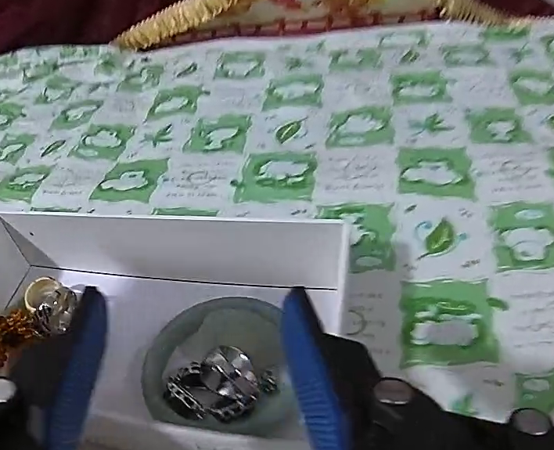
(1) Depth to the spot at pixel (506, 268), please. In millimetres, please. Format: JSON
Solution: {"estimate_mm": 209}
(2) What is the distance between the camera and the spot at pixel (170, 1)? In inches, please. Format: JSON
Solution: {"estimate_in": 16.3}
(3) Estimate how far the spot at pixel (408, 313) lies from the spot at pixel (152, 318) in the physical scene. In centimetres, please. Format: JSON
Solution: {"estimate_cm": 11.7}
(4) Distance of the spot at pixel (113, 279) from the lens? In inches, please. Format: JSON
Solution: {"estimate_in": 9.4}
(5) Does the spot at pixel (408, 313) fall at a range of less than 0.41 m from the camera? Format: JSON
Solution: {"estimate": true}
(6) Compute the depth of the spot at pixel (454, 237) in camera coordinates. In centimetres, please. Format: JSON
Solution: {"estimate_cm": 22.6}
